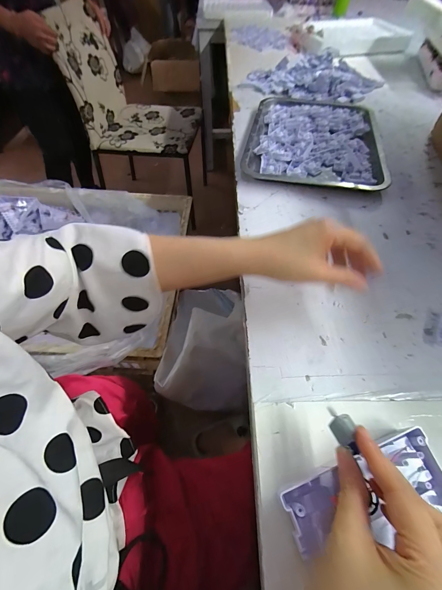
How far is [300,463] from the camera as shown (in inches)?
9.46

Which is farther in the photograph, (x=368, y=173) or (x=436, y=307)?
(x=368, y=173)

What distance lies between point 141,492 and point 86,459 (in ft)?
0.42

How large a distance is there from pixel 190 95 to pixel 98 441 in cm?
265.0

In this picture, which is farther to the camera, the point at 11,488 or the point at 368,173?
the point at 368,173

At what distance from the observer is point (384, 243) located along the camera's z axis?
15.95 inches

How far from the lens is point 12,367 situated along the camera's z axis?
21.3cm

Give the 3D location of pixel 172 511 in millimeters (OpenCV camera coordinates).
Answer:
(-70, 314, 390)

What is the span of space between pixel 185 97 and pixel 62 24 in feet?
4.50

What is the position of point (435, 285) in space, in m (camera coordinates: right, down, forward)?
(0.292, -0.013, 0.364)

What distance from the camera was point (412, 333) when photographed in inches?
12.57

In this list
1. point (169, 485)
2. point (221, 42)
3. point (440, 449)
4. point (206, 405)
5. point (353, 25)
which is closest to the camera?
point (440, 449)

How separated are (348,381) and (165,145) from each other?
1197 millimetres

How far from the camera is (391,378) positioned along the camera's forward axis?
28.8 cm

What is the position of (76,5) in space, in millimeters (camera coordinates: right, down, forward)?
(-587, -1171, 1083)

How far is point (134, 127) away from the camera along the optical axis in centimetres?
123.6

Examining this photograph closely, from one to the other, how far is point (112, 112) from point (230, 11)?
0.74 meters

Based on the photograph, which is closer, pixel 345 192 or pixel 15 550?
pixel 15 550

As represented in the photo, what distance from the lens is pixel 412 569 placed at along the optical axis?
0.450 ft

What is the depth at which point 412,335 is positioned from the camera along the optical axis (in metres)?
0.32

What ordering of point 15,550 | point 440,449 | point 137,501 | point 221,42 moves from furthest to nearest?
point 221,42 → point 137,501 → point 440,449 → point 15,550

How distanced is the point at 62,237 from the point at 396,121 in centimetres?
77.7

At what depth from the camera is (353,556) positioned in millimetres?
150
